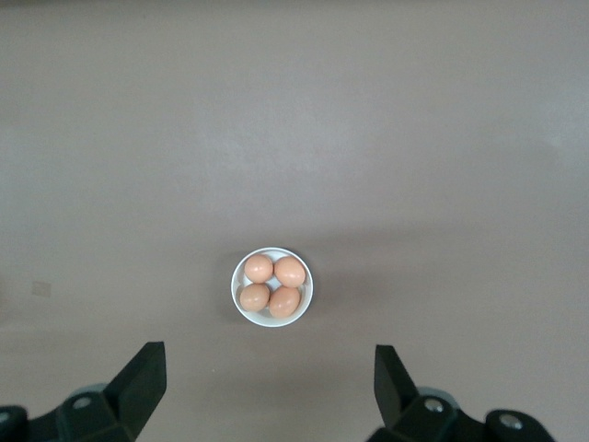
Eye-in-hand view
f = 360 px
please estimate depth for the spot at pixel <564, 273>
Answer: 57.0 cm.
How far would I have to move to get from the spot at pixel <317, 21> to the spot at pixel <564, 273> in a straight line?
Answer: 55.5 cm.
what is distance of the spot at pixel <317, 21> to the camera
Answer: 52.6 cm.
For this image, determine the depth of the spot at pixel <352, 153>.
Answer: 54.6 cm.
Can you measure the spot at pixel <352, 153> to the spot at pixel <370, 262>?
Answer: 17.4 cm.
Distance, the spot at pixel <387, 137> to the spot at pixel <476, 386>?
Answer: 43.5 cm.
